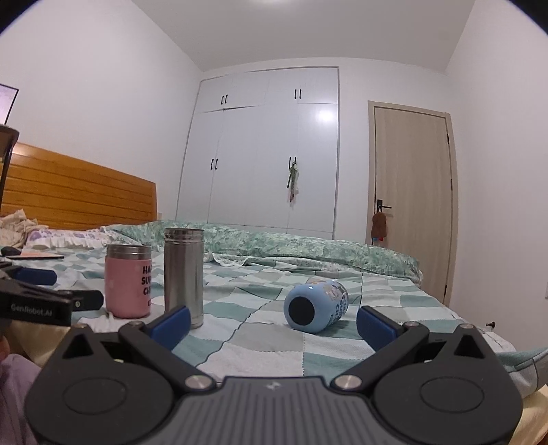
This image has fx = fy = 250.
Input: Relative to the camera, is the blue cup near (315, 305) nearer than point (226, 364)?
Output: no
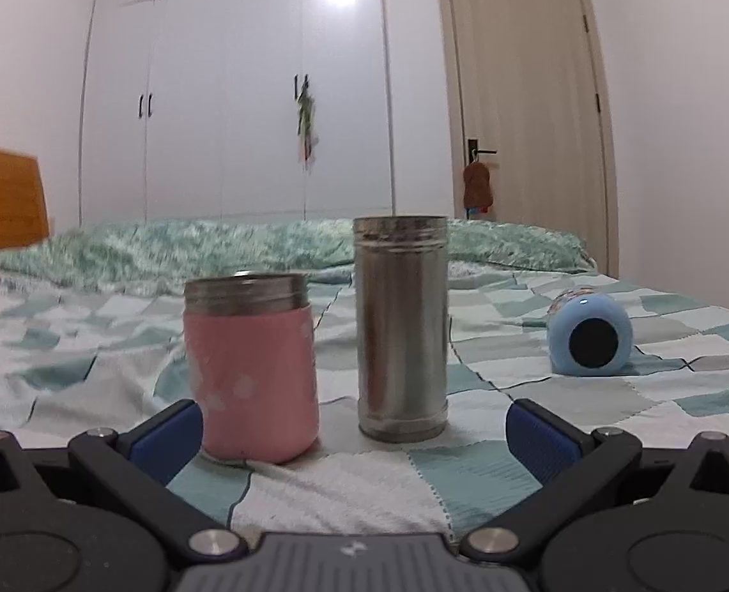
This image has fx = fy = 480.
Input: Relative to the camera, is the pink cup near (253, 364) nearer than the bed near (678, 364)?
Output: yes
